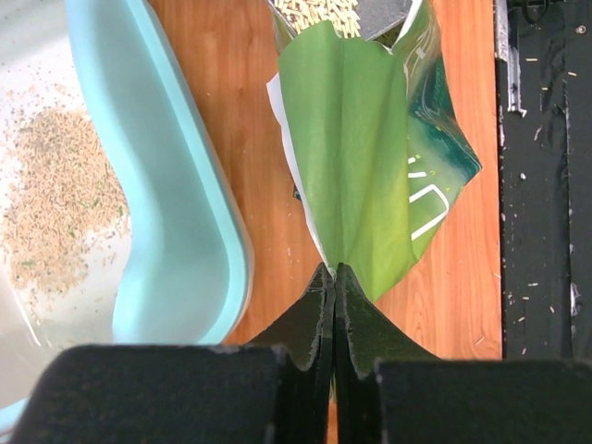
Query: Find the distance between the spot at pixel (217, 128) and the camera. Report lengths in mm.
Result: approximately 440 mm
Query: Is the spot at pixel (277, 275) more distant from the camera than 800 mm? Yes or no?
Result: no
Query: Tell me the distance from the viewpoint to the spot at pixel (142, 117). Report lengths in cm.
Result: approximately 31 cm
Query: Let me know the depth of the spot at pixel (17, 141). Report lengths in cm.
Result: approximately 49 cm
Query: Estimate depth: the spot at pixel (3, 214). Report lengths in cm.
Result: approximately 49 cm
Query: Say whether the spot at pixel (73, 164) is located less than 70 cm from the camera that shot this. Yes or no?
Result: yes
